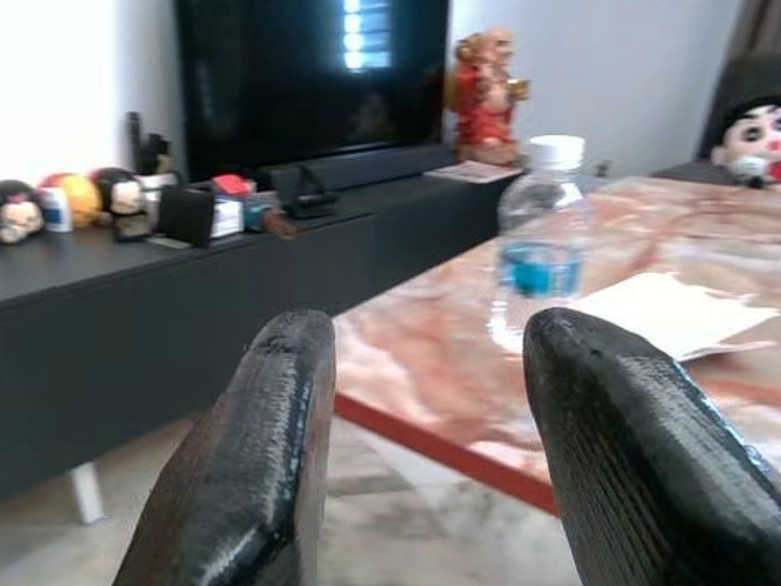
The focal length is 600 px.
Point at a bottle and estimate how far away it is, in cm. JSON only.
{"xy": [543, 208], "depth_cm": 37.1}
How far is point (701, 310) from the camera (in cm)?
41.0
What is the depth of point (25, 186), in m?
1.15
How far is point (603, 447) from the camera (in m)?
0.07
